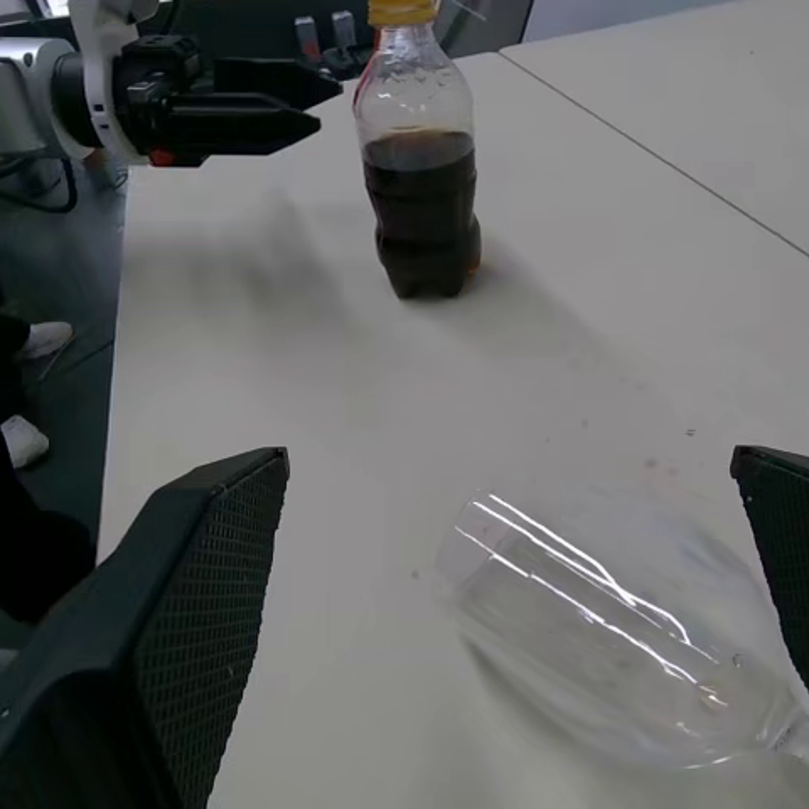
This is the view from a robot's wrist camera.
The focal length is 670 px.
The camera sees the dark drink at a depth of 32.6 centimeters.
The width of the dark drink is 4.9 centimeters.
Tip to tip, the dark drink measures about 8.3 centimeters.
